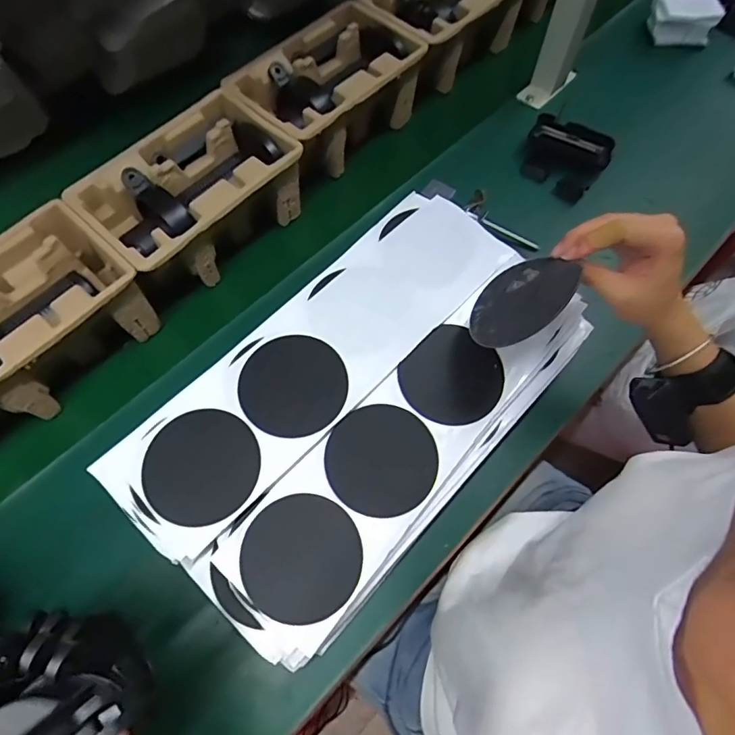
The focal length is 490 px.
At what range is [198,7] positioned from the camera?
67.2 cm

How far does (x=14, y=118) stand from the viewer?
2.076ft

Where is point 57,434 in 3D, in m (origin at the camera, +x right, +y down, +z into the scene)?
(-0.347, 0.075, 0.547)

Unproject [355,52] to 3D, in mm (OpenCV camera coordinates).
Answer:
(-16, -416, 646)

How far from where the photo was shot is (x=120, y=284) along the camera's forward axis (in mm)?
474

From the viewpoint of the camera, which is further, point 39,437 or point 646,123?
point 646,123

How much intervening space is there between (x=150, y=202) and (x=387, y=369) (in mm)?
312

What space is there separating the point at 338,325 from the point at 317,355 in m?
0.034

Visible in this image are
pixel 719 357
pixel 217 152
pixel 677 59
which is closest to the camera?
pixel 719 357

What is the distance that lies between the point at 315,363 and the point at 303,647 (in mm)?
225

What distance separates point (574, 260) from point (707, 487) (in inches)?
7.12

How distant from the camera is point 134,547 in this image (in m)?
0.448

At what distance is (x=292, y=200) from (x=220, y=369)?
0.261 m

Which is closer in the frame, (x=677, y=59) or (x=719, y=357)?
(x=719, y=357)

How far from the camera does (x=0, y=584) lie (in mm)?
445

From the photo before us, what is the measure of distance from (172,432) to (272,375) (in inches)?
3.77

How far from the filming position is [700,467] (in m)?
0.319

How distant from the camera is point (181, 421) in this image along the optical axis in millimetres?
419

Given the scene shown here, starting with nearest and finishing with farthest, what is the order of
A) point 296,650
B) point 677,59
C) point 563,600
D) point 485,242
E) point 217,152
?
1. point 563,600
2. point 296,650
3. point 485,242
4. point 217,152
5. point 677,59

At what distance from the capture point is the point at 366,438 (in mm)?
426

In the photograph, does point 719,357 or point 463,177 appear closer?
point 719,357

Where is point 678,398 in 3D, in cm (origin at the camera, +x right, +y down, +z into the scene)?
(26.8, 2.7, 42.2)

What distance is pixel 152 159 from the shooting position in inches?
21.67
